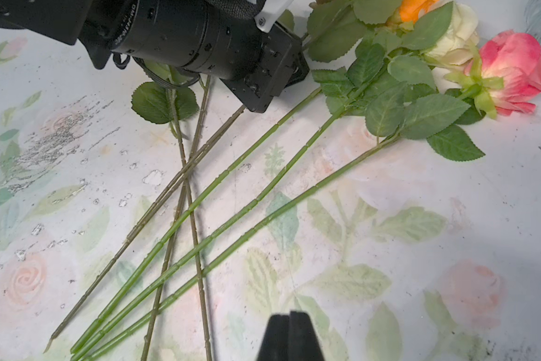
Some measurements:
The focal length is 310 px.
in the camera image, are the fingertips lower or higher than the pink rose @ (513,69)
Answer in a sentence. In the camera image, the fingertips appear lower than the pink rose @ (513,69).
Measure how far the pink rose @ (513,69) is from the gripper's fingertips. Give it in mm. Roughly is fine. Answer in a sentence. Distance from the claw tips to the pink rose @ (513,69) is estimated at 305 mm.
